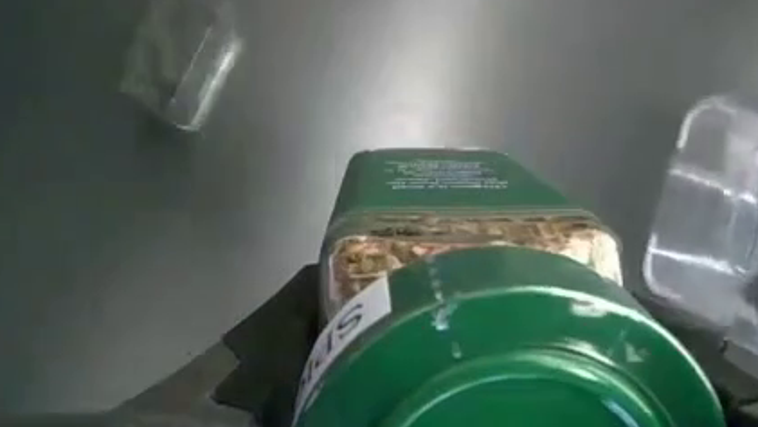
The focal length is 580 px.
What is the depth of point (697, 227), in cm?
40.6
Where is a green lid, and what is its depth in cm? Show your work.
Location: (514, 399)
Edge pixels: (319, 381), (706, 381)
Size in pixels = 706 - 319 = 387 px
Physical size ≈ 4.0 cm
Depth = focal length × physical size / size in pixels = 580 × 4.0 / 387 = 6.0 cm
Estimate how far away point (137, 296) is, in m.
0.307
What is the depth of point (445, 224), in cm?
8.2
